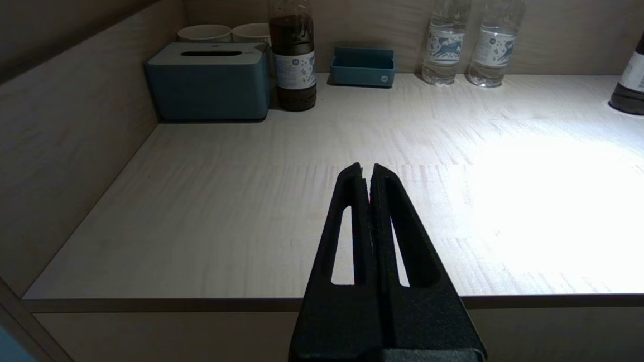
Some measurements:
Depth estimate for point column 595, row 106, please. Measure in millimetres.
611

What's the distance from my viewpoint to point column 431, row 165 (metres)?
0.467

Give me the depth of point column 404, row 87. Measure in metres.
0.674

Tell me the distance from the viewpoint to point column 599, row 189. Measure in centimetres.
42.6

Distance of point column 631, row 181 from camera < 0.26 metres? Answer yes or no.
no

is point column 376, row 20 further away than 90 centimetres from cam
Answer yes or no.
no

